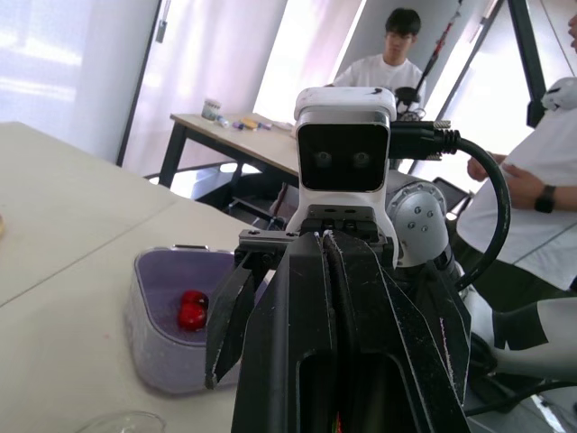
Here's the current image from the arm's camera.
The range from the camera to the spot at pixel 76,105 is 100.6 centimeters.
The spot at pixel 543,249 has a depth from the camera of 92.7 centimeters.
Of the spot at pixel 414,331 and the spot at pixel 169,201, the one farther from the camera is the spot at pixel 169,201.
